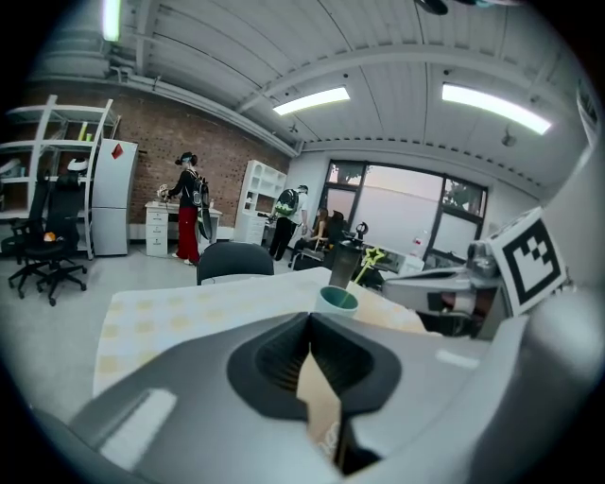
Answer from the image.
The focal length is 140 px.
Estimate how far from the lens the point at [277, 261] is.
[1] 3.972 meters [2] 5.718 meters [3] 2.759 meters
3
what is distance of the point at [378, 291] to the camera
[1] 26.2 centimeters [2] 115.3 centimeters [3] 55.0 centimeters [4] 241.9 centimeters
4
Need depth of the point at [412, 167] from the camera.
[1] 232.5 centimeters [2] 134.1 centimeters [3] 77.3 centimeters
1
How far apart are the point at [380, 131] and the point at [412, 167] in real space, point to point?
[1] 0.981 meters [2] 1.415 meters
1
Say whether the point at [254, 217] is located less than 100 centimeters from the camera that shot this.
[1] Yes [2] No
2
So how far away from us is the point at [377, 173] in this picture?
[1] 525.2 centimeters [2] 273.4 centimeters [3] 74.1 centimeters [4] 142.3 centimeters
2
